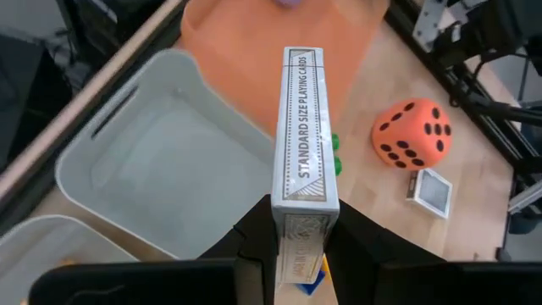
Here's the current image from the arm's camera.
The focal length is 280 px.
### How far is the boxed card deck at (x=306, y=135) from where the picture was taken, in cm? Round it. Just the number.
9

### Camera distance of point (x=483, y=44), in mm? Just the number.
446

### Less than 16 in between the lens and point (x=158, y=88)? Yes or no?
Yes

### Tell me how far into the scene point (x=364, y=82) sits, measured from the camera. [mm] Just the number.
434

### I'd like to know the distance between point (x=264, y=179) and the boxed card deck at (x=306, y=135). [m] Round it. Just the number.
0.24

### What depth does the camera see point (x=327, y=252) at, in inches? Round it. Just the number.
4

